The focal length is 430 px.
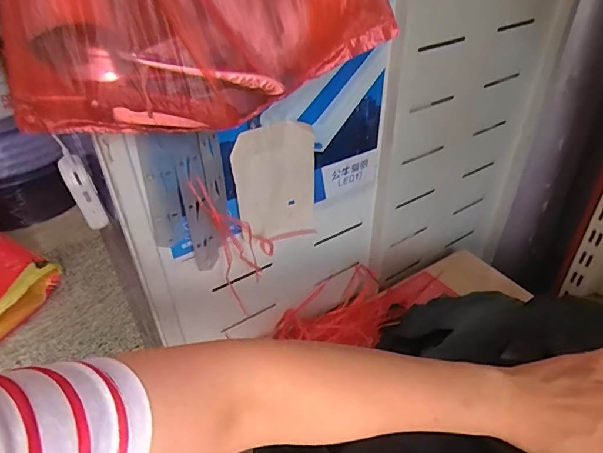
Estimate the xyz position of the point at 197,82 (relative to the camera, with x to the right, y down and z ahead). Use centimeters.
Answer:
(-8.2, -11.3, 34.0)

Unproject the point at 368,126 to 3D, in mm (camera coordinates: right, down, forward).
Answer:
(85, -127, 549)

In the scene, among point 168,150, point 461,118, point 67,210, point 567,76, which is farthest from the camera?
point 67,210

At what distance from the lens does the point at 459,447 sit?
0.360 m

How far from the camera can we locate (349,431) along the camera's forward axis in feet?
1.044

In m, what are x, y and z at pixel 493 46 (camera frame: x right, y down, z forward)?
(0.272, -0.253, 0.611)

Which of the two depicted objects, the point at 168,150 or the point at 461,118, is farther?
the point at 461,118

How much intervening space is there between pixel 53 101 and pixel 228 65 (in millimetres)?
131

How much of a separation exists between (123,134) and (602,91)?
84.6 centimetres

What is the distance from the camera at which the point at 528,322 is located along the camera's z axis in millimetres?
457

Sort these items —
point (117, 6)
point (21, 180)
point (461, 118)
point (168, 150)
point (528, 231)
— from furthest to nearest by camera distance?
1. point (21, 180)
2. point (528, 231)
3. point (461, 118)
4. point (168, 150)
5. point (117, 6)

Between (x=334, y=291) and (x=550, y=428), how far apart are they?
40.0 cm

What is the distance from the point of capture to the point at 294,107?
0.471 meters

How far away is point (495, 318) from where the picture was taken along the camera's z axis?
482 mm

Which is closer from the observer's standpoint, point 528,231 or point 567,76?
point 567,76

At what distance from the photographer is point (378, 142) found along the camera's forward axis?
0.574 metres

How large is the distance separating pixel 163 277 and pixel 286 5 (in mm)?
308

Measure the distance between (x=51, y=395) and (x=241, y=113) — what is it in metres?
0.255

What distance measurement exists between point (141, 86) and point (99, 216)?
0.206m

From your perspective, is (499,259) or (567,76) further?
(499,259)

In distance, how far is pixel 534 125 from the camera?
2.554ft

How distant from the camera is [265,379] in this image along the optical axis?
28.2 centimetres

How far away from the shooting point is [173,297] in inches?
20.09
